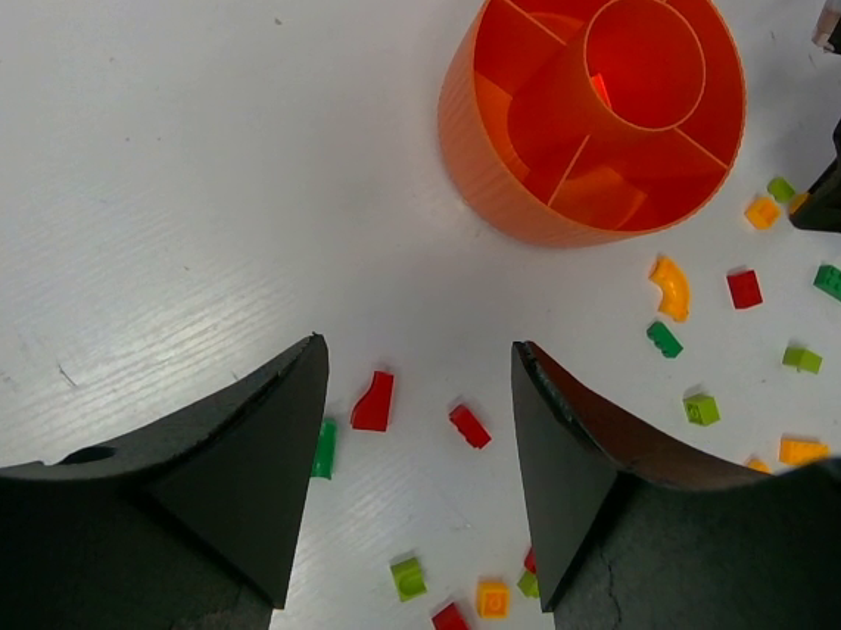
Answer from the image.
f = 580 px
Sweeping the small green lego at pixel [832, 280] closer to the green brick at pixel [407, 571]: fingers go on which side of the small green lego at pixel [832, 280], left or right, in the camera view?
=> right
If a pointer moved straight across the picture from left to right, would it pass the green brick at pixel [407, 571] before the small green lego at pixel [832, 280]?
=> yes
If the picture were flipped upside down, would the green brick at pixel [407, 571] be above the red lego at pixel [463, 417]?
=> yes
